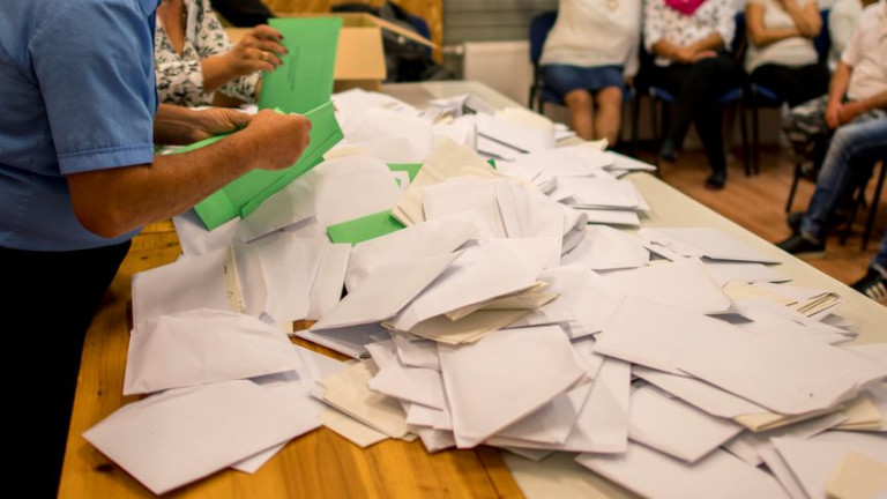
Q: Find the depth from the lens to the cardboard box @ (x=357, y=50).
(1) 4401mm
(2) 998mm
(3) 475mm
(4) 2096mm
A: (4) 2096mm
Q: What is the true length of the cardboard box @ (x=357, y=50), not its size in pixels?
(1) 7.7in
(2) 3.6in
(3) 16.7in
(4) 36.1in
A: (3) 16.7in
